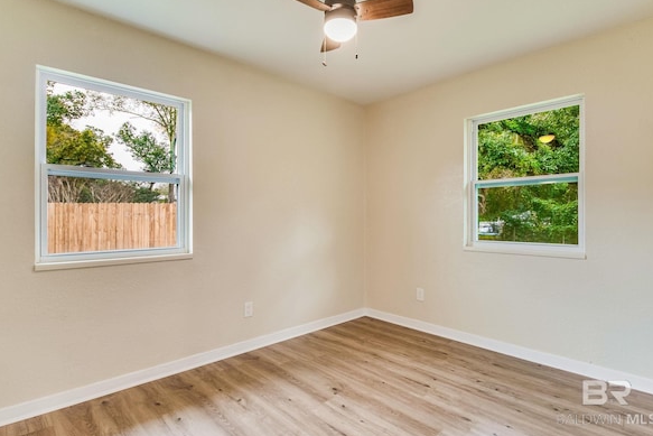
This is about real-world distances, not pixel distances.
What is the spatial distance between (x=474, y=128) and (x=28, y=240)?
11.8 feet

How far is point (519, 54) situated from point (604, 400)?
2.63 meters

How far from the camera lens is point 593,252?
98.4 inches

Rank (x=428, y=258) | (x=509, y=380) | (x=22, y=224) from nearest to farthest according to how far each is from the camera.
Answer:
(x=22, y=224) → (x=509, y=380) → (x=428, y=258)

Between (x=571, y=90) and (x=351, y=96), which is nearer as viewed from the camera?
(x=571, y=90)

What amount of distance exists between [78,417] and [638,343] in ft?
12.1

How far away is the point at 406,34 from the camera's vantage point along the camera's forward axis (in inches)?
97.4

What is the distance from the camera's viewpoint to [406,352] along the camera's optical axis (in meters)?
3.01

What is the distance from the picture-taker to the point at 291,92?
135 inches

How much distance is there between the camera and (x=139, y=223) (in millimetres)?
2583

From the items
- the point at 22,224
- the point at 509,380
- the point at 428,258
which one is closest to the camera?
the point at 22,224

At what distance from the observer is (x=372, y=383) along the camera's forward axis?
245 cm

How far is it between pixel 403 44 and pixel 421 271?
2204 millimetres

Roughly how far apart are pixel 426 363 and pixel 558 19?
2710 millimetres

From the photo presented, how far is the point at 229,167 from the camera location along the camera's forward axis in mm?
2967

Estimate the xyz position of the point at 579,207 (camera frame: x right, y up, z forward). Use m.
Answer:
(1.98, 0.08, 2.59)

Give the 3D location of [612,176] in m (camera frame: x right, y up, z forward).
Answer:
(2.09, 0.30, 2.41)

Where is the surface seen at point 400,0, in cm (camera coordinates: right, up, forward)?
(39, 113, 175)

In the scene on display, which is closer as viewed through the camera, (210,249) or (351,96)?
(210,249)

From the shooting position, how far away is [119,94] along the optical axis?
249 centimetres

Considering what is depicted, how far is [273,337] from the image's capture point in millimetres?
3284

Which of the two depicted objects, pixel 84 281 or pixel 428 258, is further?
pixel 428 258

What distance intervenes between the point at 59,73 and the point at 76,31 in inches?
11.5
